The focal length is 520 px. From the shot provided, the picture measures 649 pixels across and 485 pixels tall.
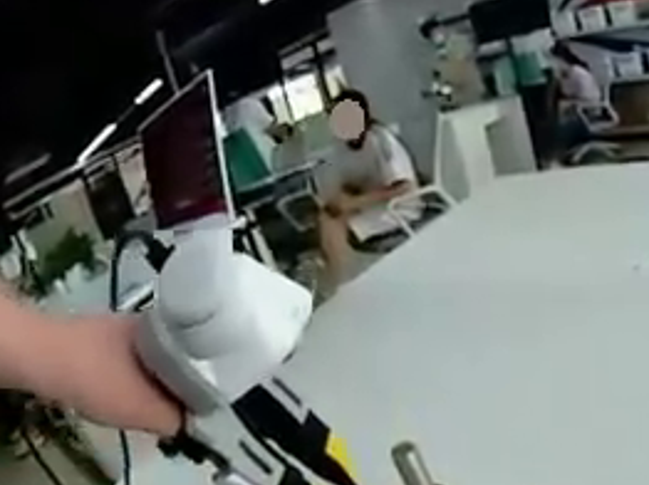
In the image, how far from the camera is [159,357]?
9.75 inches

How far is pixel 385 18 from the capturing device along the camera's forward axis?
584.4 cm

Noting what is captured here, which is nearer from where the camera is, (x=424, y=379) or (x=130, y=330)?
(x=130, y=330)

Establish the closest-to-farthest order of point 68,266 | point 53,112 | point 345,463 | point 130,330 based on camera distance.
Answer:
point 130,330 → point 345,463 → point 68,266 → point 53,112

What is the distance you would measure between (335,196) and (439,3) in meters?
3.953

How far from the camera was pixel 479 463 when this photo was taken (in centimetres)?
37.0

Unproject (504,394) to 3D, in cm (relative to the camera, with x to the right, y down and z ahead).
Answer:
(16.2, 13.8, 44.3)

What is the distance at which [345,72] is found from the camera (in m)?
6.052

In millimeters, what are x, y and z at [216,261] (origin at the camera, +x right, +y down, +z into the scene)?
(-48, 7, 229)

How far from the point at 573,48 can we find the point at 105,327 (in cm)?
597.5

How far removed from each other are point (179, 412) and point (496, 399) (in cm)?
30.1

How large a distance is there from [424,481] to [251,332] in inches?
7.04

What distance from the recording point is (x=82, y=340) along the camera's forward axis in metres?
0.263

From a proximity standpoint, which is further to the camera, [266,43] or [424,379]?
[266,43]

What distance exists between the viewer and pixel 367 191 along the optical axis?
2.627m

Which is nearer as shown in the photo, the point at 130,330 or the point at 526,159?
the point at 130,330

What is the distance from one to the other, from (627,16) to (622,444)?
5.678m

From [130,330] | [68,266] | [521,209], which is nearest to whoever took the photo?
[130,330]

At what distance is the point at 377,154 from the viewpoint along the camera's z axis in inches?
97.09

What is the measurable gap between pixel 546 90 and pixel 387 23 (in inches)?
98.88

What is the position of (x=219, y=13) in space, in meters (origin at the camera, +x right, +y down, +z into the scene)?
(-1.180, -2.321, 4.917)

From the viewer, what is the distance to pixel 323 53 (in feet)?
19.956

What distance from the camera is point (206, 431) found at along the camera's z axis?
26.1cm
